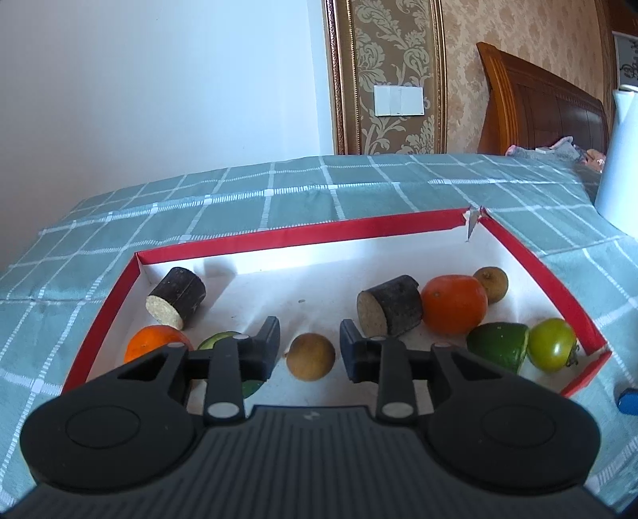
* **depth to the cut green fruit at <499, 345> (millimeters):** 136
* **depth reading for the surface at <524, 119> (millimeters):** 849
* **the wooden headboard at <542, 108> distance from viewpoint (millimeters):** 897
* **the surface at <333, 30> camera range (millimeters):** 587
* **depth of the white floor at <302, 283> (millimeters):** 231
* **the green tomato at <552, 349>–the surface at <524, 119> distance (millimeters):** 1154
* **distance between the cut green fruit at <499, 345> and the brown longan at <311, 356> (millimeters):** 105
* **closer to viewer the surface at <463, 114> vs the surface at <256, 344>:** surface at <256, 344>
